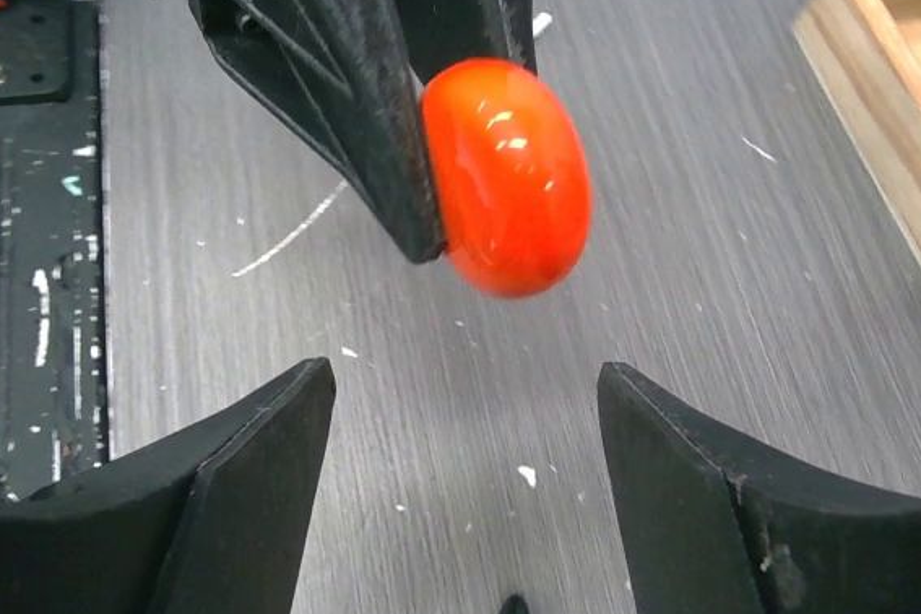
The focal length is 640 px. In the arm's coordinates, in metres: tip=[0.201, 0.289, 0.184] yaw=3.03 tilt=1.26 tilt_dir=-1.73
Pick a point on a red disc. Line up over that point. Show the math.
Red disc: pixel (507, 156)
Going straight down, the gripper lands at: (422, 466)
Gap right in the image ≈ 0.003 m
Gap up in the image ≈ 0.027 m
Image right, in the arm's axes = (cos(yaw), sin(yaw)) = (cos(3.03), sin(3.03)) = (-0.994, 0.111)
Image up, in the arm's axes = (-sin(yaw), cos(yaw)) = (-0.111, -0.994)
Move = gap right × image right + gap up × image up = 0.003 × (-0.994, 0.111) + 0.027 × (-0.111, -0.994) = (-0.006, -0.027) m
Goal = tip + move = (0.201, 0.289) + (-0.006, -0.027) = (0.195, 0.262) m
Length of the move = √((-0.006)² + (-0.027)²) = 0.028 m
Lined up before moving (within 0.02 m)? 0.028 ≥ 0.02, so no
